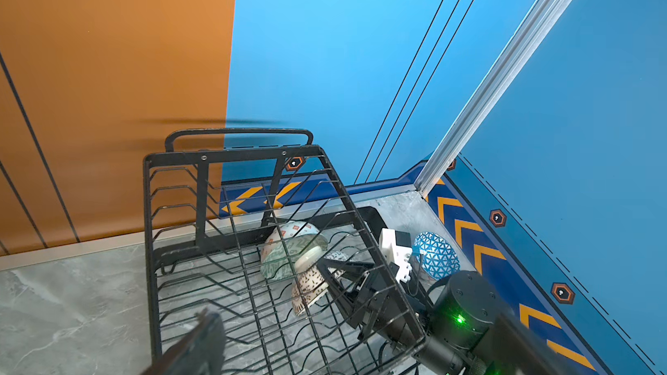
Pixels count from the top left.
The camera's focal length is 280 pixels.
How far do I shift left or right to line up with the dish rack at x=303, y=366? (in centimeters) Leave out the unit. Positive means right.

-8.4

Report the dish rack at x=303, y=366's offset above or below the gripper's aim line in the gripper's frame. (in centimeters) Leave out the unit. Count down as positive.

34.5

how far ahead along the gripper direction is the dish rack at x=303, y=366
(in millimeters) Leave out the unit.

189

